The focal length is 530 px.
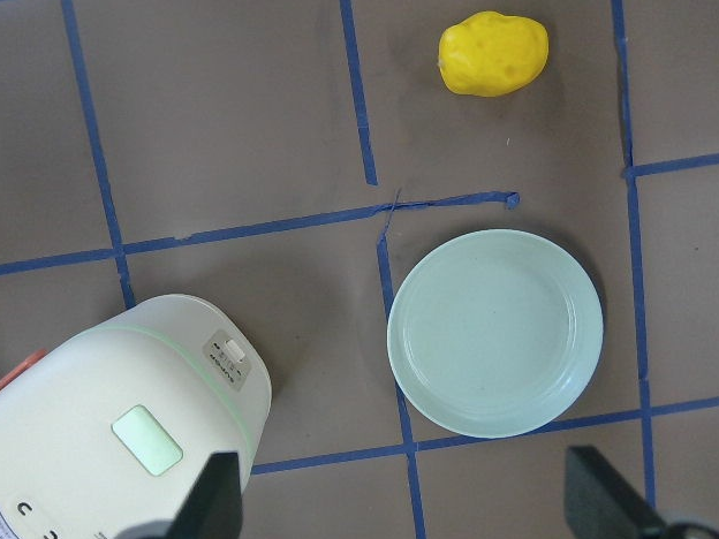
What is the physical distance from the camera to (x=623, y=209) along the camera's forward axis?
0.492 metres

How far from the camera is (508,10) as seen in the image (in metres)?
0.462

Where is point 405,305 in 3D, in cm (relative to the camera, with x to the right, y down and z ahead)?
(4.2, 3.3, 49.0)

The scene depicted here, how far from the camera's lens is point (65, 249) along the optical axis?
49.9 centimetres

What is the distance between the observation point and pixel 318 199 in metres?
0.491

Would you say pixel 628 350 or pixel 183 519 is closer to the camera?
pixel 183 519

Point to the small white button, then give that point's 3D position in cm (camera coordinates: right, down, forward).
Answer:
(233,352), at (-10.2, 6.8, 43.2)

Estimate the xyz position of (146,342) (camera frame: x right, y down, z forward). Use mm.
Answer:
(-138, 47, 346)

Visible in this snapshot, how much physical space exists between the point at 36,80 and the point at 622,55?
52.2 centimetres

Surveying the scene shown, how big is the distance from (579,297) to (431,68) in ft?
0.815

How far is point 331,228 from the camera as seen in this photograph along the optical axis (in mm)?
495

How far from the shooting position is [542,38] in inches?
16.80

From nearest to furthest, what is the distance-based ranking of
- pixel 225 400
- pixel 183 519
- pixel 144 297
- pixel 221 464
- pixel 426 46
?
1. pixel 183 519
2. pixel 221 464
3. pixel 225 400
4. pixel 426 46
5. pixel 144 297

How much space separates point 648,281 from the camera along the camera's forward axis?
504 mm

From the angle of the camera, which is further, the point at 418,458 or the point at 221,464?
the point at 418,458

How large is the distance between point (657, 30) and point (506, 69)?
0.526 feet

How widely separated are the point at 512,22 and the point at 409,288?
23.7cm

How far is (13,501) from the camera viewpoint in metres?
0.340
